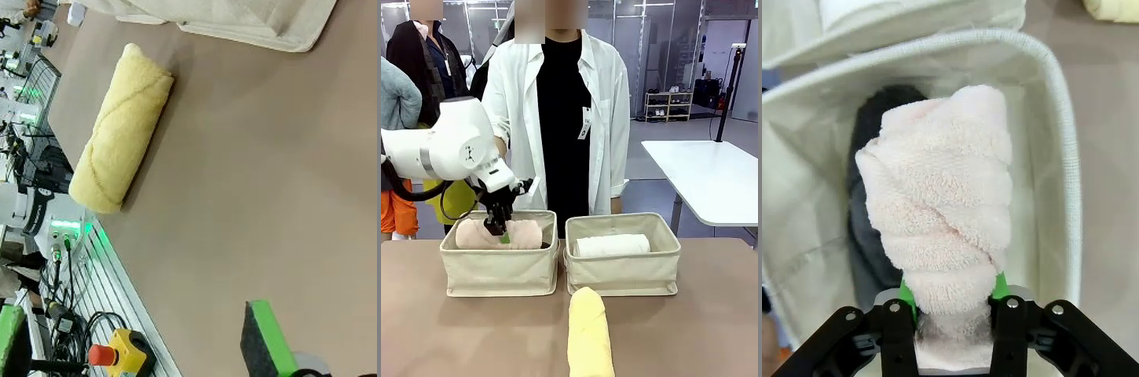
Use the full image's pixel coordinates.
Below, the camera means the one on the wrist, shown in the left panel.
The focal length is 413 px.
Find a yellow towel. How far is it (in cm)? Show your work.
Pixel: (118, 132)
Edge pixels: (91, 210), (151, 59)
Size in the image = sqrt((151 - 91)^2 + (210 - 59)^2) = 162 px
Physical size: about 21.8 cm
Depth = focal length * physical size / size in the image = 413 * 21.8 / 162 = 55.6 cm
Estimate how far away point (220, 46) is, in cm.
45.6
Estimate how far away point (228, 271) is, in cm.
36.4
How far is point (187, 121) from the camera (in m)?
0.485
